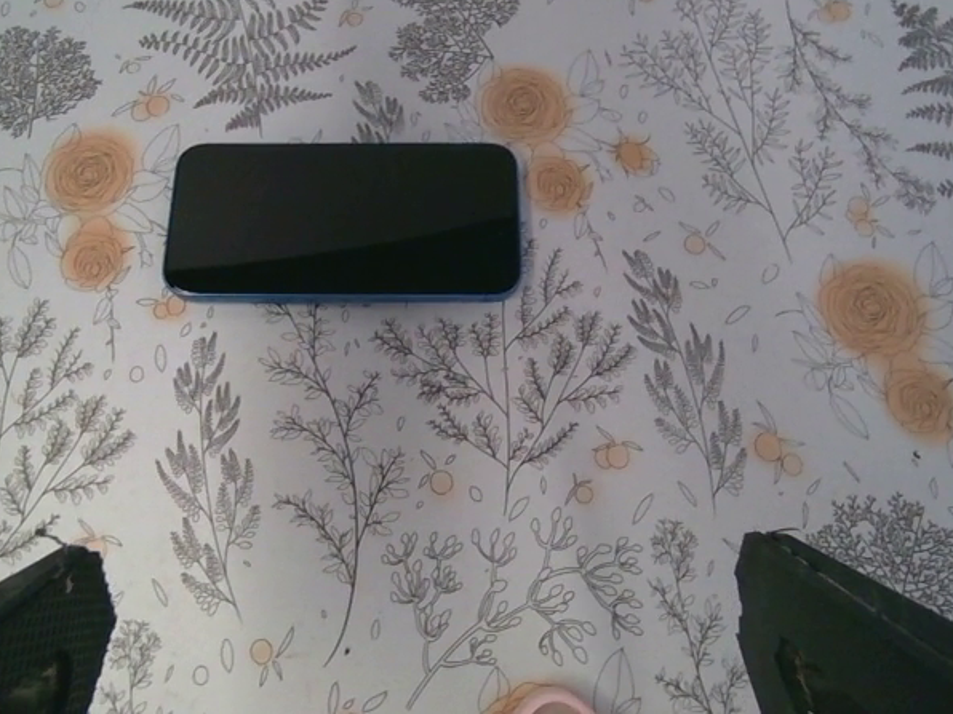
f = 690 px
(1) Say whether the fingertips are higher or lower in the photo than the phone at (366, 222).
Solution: lower
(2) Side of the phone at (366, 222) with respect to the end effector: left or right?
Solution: left
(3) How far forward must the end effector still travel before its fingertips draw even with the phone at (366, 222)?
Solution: 20.6 cm
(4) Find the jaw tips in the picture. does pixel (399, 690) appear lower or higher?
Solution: lower
